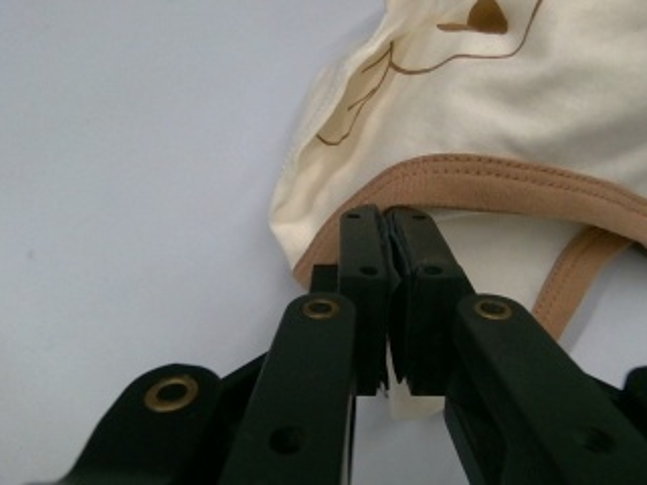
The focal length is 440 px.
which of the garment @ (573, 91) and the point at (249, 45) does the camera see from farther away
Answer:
The point at (249, 45)
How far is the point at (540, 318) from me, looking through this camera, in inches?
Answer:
4.8 inches
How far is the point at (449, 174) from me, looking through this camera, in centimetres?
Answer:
10.9 centimetres
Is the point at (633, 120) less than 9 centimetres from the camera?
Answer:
Nope
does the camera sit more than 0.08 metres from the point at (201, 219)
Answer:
Yep
